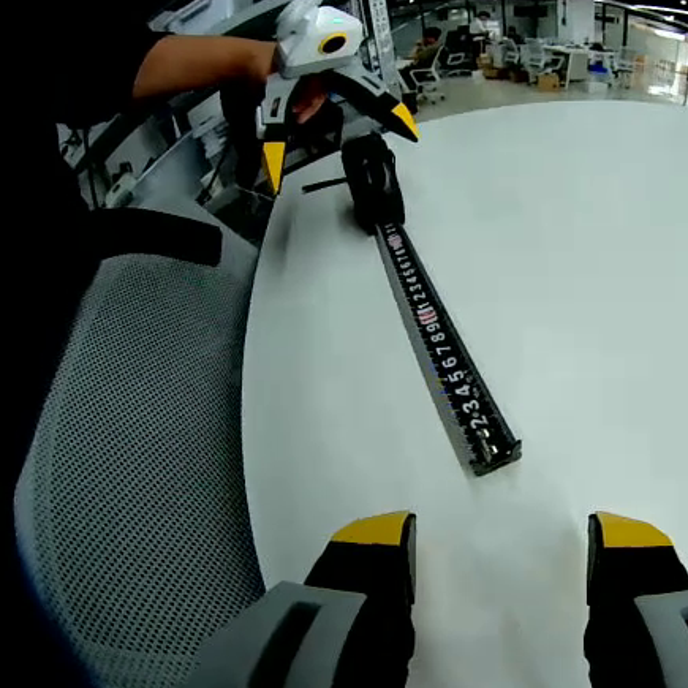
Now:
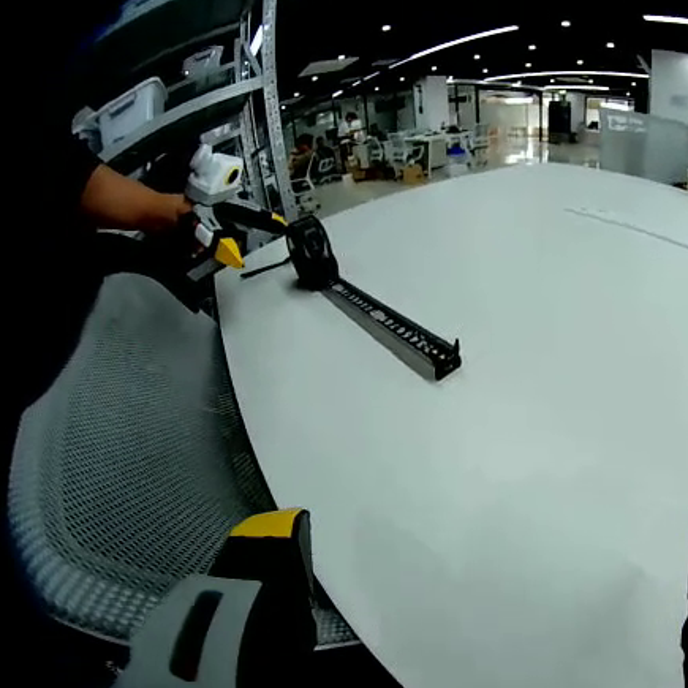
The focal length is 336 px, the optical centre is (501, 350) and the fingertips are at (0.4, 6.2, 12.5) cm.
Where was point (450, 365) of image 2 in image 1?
[502, 460]
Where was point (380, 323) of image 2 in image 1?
[425, 336]
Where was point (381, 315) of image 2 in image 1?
[432, 318]
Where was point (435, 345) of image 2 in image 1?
[490, 420]
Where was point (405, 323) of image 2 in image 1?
[458, 350]
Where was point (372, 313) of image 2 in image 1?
[420, 310]
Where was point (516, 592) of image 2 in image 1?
out of view
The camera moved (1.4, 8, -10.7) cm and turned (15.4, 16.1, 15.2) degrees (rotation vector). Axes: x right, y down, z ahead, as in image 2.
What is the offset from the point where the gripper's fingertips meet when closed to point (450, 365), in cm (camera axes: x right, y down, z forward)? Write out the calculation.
In image 1: (502, 460)
Lens distortion: small
Corrected for the turn = (502, 460) rotated by (-15.4, -16.1, -15.2) degrees = (447, 586)
Parallax in y = 586 - 365 = 221 px
Pixels from centre = 586 - 350 = 236 px
Depth = (focal length * move down - pixels from centre * move ahead) / parallax = (336 * 8 - 236 * (-10.7)) / 221 = (2688 - (-2525.2)) / 221 = 5213.2 / 221 = 23.6 cm
Right of the camera = (x - centre x) * depth / focal length = (450 - 501) * 23.6 / 336 = -3.6 cm
Down from the camera = (y - centre y) * depth / focal length = (365 - 350) * 23.6 / 336 = 1.1 cm
From the fingertips = (right, down, depth) - fingertips = (-3.6, 1.1, 23.6) - (0.4, 6.2, 12.5) = (-4.0, -5.1, 11.1) cm
Would the fingertips close on that exact spot? no
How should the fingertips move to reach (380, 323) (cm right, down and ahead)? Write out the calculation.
In image 1: (425, 336)
Lens distortion: small
Corrected for the turn = (425, 336) rotated by (-15.4, -16.1, -15.2) degrees = (323, 469)
Parallax in y = 469 - 323 = 146 px
Pixels from centre = 469 - 350 = 119 px
Depth = (focal length * move down - pixels from centre * move ahead) / parallax = (336 * 8 - 119 * (-10.7)) / 146 = (2688 - (-1273.3)) / 146 = 3961.3 / 146 = 27.1 cm
Right of the camera ≈ -10.3 cm
Down from the camera ≈ -2.3 cm
From the fingertips = (right, down, depth) - fingertips = (-10.3, -2.3, 27.1) - (0.4, 6.2, 12.5) = (-10.7, -8.5, 14.6) cm
Would the fingertips close on that exact spot? no
